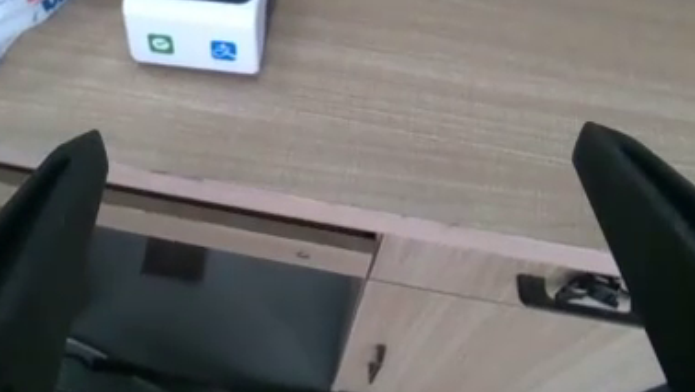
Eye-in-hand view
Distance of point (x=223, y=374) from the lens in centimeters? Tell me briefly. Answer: The depth is 101.5 cm.
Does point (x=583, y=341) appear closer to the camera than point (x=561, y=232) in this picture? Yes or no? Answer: no
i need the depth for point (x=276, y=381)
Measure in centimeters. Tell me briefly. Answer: It's about 102.1 cm away.
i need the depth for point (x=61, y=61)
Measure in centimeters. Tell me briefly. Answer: 42.9 cm from the camera.
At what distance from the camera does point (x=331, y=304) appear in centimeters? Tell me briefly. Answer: It's 109.9 cm away.
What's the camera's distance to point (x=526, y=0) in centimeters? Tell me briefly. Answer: I'd estimate 51.0 cm.
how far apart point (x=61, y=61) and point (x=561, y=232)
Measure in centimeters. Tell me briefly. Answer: The distance is about 37.4 cm.
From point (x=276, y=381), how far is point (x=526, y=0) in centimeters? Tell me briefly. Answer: approx 74.9 cm
